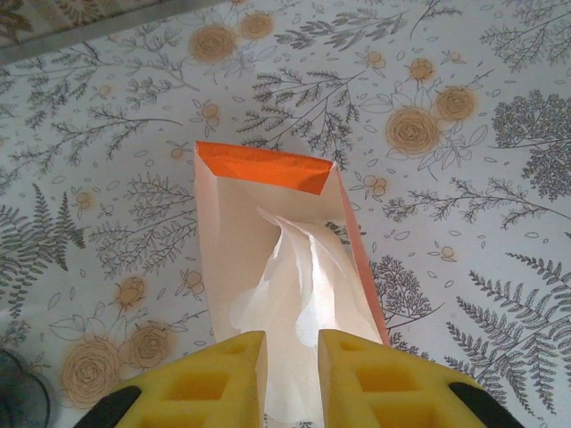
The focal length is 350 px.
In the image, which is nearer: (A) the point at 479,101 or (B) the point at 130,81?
(A) the point at 479,101

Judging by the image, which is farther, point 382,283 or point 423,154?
point 423,154

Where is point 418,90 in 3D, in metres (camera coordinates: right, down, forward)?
(0.103, -0.097, 0.272)

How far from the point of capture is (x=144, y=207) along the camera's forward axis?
0.259 m

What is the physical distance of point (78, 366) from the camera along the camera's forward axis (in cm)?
23.1

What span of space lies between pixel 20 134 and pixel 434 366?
1.121 feet

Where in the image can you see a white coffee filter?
(299, 277)

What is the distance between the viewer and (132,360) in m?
0.230

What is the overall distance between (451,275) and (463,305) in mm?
20

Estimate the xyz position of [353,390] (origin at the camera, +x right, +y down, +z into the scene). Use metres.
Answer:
(0.012, 0.032, 0.062)

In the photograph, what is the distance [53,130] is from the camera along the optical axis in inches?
11.08

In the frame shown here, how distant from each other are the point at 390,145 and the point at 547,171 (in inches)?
4.44

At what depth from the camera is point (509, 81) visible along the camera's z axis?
26.9cm

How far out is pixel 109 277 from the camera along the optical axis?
246mm

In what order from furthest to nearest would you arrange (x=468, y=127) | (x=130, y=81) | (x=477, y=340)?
(x=130, y=81)
(x=468, y=127)
(x=477, y=340)

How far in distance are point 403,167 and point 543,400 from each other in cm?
17.0

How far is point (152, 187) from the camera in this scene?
263mm

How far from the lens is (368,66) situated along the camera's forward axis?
28.1 centimetres
